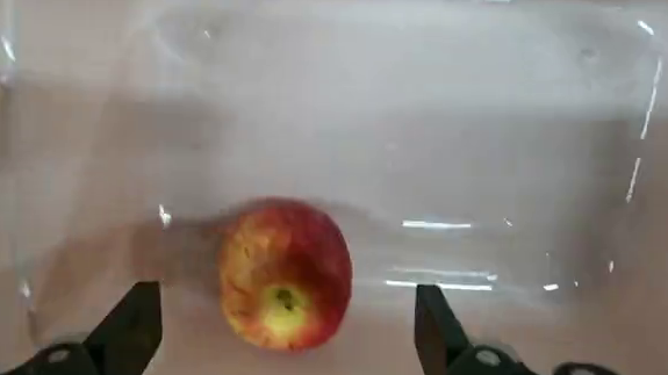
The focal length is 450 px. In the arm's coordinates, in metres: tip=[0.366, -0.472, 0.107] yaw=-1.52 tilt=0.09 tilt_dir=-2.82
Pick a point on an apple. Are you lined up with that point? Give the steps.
Apple: at (285, 260)
Where the gripper would land: (296, 226)
Offset right in the image: about -0.005 m
Offset up in the image: about -0.012 m
Image right, in the arm's axes = (cos(yaw), sin(yaw)) = (cos(-1.52), sin(-1.52)) = (0.051, -0.999)
Image up, in the arm's axes = (-sin(yaw), cos(yaw)) = (0.999, 0.051)
Move = offset right * image right + offset up * image up = -0.005 * (0.051, -0.999) + (-0.012) * (0.999, 0.051) = (-0.012, 0.004) m
New position = tip + move = (0.366, -0.472) + (-0.012, 0.004) = (0.354, -0.468) m
Distance to move = sqrt((-0.012)^2 + 0.004^2) = 0.013 m
Lined up (within 0.02 m)? 0.013 < 0.02, so yes
